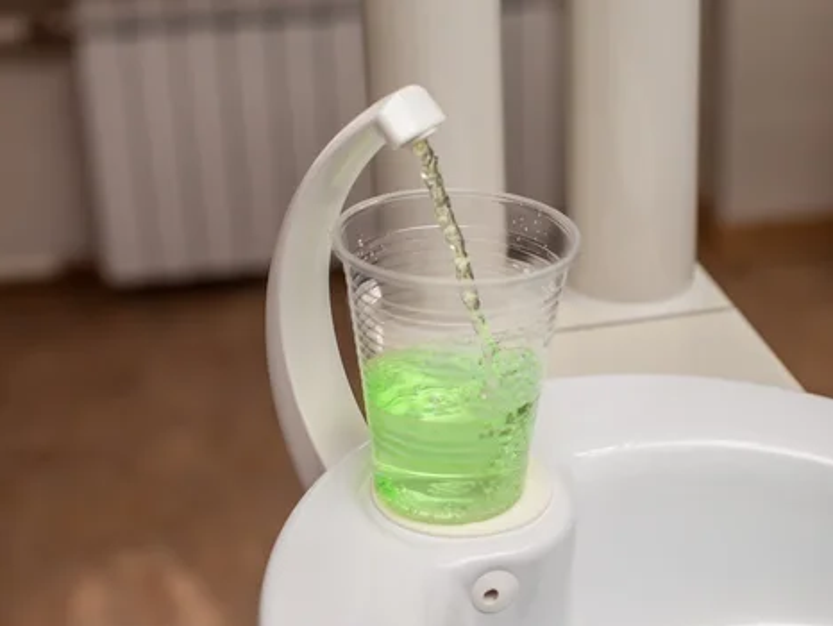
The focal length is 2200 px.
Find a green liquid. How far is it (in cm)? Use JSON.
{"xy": [451, 430], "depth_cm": 64.6}
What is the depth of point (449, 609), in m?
0.63
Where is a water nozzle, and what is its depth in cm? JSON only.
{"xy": [408, 117], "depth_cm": 62.6}
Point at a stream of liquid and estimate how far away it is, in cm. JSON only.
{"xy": [454, 244], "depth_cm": 65.6}
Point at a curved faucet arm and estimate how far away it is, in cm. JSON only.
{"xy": [306, 287], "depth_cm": 68.0}
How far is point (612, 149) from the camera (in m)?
0.82
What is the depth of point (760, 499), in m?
0.70
